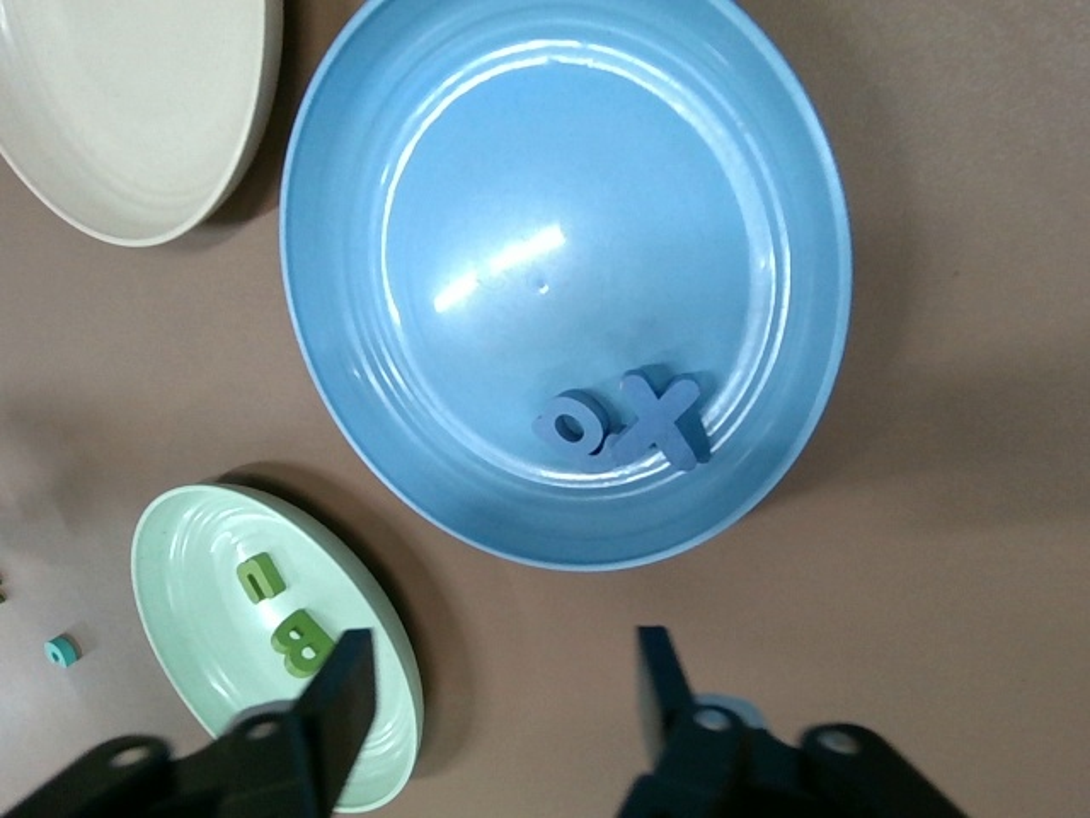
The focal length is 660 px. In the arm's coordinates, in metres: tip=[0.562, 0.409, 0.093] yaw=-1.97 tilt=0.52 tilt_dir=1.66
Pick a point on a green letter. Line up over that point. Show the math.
Green letter: at (304, 646)
Going straight down, the gripper lands at: (619, 510)
Gap right in the image ≈ -0.174 m
Gap up in the image ≈ -0.122 m
Image right, in the arm's axes = (cos(yaw), sin(yaw)) = (cos(-1.97), sin(-1.97)) = (-0.389, -0.921)
Image up, in the arm's axes = (-sin(yaw), cos(yaw)) = (0.921, -0.389)
Move = gap right · image right + gap up · image up = -0.174 · (-0.389, -0.921) + (-0.122) · (0.921, -0.389) = (-0.045, 0.208) m
New position = tip + move = (0.562, 0.409) + (-0.045, 0.208) = (0.517, 0.617) m
Distance to move = √((-0.045)² + 0.208²) = 0.213 m
Already lined up (within 0.02 m)? 0.213 ≥ 0.02, so no
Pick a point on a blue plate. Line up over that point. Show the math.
Blue plate: at (550, 196)
Going straight down, the gripper lands at: (619, 510)
Gap right in the image ≈ -0.030 m
Gap up in the image ≈ 0.105 m
Image right, in the arm's axes = (cos(yaw), sin(yaw)) = (cos(-1.97), sin(-1.97)) = (-0.389, -0.921)
Image up, in the arm's axes = (-sin(yaw), cos(yaw)) = (0.921, -0.389)
Move = gap right · image right + gap up · image up = -0.030 · (-0.389, -0.921) + 0.105 · (0.921, -0.389) = (0.108, -0.013) m
New position = tip + move = (0.562, 0.409) + (0.108, -0.013) = (0.670, 0.396) m
Distance to move = √(0.108² + (-0.013)²) = 0.109 m
Already lined up (within 0.02 m)? 0.109 ≥ 0.02, so no
